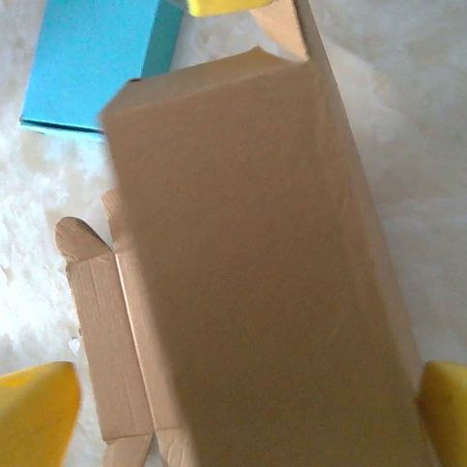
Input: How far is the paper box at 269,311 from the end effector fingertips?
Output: About 24 millimetres
